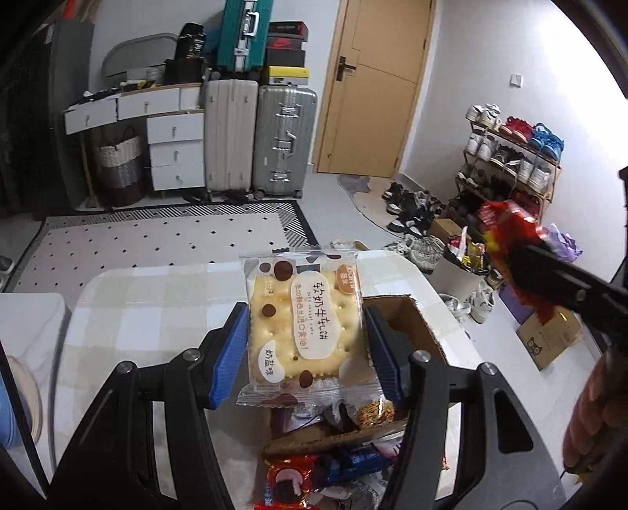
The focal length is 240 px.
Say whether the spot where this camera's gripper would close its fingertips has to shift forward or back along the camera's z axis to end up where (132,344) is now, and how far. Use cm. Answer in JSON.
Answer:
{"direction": "forward", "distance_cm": 15.4}

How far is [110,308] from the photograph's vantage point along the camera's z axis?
0.32 metres

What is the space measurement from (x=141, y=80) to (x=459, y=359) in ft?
6.77

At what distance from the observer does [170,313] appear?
0.35m

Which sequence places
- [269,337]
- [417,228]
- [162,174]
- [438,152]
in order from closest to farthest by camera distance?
[269,337] < [162,174] < [417,228] < [438,152]

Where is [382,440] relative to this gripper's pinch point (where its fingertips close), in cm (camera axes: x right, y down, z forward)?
(10.0, 22.4, 10.8)

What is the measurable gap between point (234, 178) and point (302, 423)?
1.59m

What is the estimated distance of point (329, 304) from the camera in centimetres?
11.8

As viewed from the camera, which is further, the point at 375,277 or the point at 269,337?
the point at 375,277

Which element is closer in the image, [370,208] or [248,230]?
[248,230]

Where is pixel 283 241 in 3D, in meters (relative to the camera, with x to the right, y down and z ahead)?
(-0.144, -0.036, 1.394)

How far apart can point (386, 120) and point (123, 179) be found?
2427 millimetres

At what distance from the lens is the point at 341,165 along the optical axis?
237.1 cm

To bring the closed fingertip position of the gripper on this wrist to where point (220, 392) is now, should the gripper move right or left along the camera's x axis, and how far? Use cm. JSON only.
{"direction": "left", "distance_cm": 3.0}

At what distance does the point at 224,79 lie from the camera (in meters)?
1.18

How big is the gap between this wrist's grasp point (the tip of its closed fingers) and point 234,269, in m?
0.36

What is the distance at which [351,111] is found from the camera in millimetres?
2015

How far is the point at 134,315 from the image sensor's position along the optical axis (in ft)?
1.07

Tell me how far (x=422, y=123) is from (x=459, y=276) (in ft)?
6.84

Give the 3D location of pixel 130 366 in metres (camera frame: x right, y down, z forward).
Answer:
(-0.064, 0.043, 0.061)

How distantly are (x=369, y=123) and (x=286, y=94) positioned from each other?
3.835 feet

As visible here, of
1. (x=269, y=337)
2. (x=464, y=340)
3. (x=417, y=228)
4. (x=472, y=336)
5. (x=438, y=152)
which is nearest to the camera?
(x=269, y=337)

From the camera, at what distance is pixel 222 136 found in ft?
4.47

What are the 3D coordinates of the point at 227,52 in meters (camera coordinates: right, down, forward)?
(-0.503, -1.209, 1.066)

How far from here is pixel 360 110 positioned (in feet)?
6.66

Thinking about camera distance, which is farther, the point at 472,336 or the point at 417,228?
the point at 417,228

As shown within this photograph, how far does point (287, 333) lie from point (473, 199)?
2.09 m
